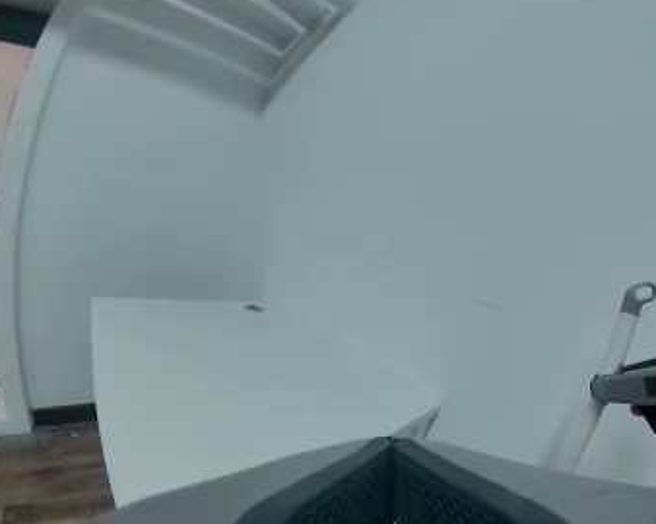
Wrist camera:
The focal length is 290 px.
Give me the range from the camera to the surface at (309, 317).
Depth: 38.4 in.
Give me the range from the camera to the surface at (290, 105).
Depth: 50.4 in.
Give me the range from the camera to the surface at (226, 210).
Depth: 58.5 in.
